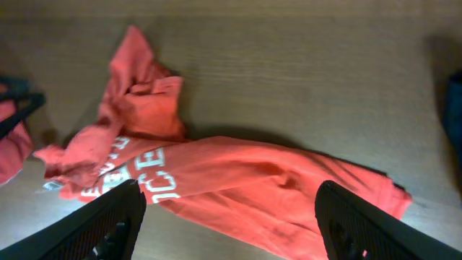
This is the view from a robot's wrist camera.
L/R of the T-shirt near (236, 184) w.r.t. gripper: Right
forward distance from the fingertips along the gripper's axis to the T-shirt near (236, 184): 23 cm
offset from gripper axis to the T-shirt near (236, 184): Right 1 cm, down 16 cm
